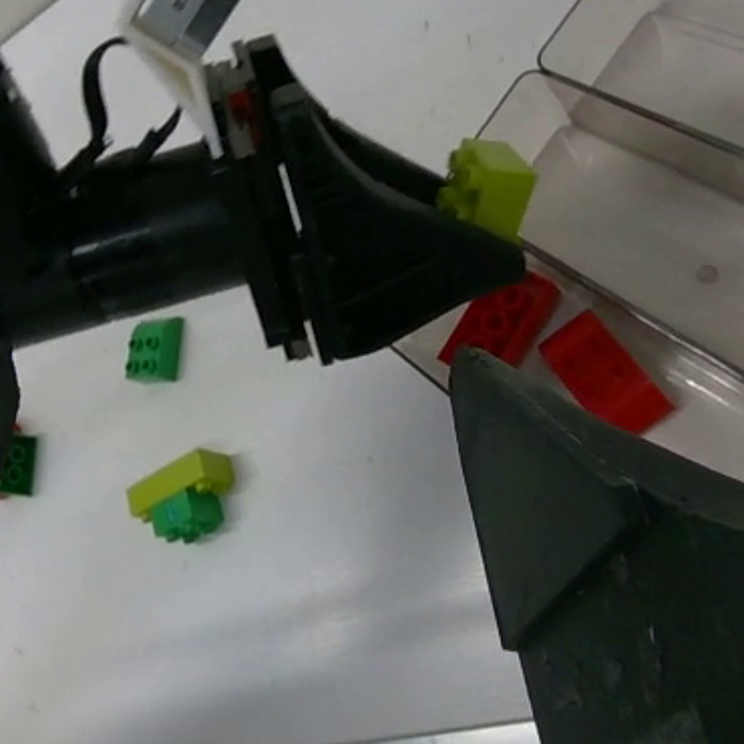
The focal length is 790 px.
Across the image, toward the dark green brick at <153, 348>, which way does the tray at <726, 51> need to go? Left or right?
Left.
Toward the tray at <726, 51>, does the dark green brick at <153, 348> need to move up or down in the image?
Up.
